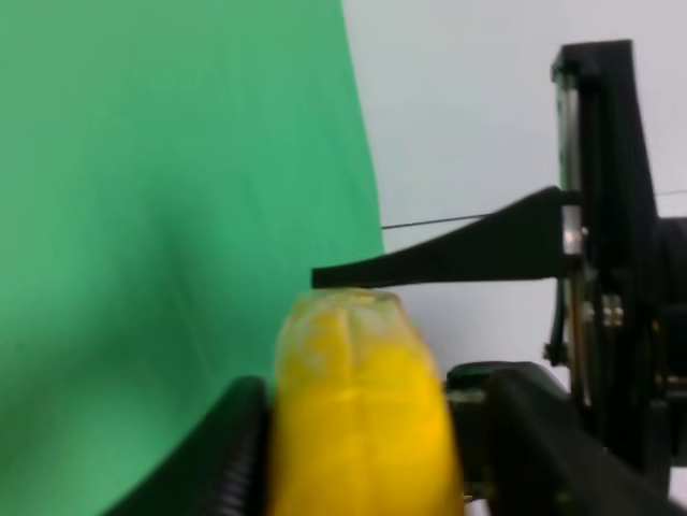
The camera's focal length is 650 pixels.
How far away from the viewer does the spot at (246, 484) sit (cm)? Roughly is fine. 10
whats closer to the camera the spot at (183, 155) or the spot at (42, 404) spot at (42, 404)
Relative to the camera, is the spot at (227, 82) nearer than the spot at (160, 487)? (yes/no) no
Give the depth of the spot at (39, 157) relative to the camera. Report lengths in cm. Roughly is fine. 30
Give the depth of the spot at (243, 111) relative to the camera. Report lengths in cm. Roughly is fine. 49
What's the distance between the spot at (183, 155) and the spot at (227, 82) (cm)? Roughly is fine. 9
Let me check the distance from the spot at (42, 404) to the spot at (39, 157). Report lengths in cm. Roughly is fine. 11
